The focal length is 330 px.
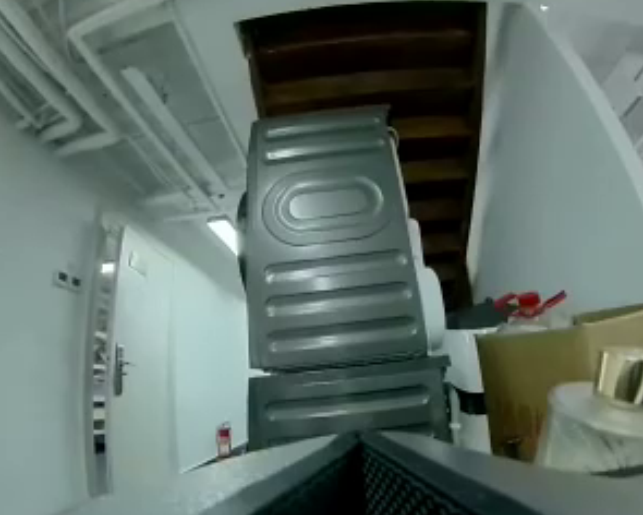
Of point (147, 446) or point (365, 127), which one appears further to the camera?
point (147, 446)

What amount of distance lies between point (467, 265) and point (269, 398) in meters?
2.206

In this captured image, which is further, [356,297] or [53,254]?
[53,254]

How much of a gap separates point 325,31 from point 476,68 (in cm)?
80.7

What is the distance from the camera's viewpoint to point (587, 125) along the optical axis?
3.255 ft

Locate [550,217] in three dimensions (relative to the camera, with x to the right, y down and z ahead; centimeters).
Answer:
(106.5, -20.1, 133.8)

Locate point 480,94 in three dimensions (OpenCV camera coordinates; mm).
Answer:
(849, -897, 1585)

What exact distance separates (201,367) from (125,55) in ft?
8.495

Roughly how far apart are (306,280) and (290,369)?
0.770 ft

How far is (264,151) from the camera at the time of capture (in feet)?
3.371

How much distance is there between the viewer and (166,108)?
1.670m

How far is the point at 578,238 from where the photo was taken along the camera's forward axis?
1.139 meters

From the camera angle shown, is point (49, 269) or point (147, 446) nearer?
point (49, 269)

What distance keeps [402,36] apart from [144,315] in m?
2.431

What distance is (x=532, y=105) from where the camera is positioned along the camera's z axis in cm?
134.0

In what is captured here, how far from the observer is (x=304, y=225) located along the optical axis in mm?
924

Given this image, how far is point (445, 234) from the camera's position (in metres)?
2.209

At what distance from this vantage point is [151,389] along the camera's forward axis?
2.189 meters

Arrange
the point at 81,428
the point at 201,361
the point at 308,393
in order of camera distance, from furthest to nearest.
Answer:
the point at 201,361
the point at 81,428
the point at 308,393

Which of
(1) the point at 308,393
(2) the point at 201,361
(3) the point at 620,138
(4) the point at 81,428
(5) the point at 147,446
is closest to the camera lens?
(1) the point at 308,393

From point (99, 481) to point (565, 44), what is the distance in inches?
128.76

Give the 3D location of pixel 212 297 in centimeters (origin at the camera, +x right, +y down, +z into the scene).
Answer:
(-118.7, 43.1, 350.6)

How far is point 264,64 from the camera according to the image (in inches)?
61.68
